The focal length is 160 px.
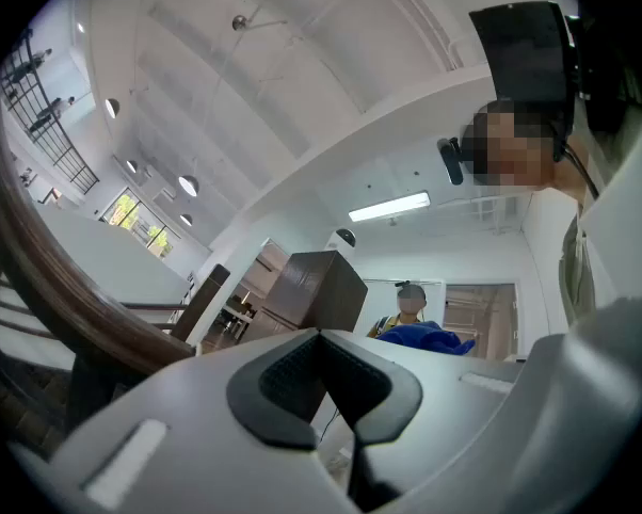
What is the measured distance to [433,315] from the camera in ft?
5.937

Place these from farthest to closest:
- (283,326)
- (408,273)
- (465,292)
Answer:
(465,292) > (408,273) > (283,326)

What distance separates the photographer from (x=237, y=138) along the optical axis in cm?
263.8

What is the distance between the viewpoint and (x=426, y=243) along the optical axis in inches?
100.08

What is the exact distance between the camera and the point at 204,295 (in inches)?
49.43

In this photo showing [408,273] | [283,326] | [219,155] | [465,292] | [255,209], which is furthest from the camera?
[465,292]

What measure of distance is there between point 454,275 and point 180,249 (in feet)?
26.466

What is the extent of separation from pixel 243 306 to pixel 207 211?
349.9cm

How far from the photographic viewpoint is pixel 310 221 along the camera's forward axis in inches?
148.85

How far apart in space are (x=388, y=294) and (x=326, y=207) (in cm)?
254.6

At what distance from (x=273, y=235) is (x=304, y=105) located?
2.384m

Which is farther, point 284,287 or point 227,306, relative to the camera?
point 227,306

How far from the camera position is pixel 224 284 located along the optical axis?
2.446 metres

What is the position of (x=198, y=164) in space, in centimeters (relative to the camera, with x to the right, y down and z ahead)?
(-335.4, -252.6, 339.6)

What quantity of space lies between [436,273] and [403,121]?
2.208 meters

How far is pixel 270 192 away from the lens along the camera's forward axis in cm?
162.3

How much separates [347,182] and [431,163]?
1.578m

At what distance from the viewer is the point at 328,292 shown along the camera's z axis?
281mm

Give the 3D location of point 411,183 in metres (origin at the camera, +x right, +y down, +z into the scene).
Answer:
(1.572, -1.262, 2.446)

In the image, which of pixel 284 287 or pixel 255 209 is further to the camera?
pixel 255 209

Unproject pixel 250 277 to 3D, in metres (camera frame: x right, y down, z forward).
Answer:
(-2.813, 0.839, 6.060)

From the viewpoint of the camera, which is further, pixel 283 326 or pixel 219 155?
pixel 219 155

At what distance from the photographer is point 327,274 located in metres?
0.279
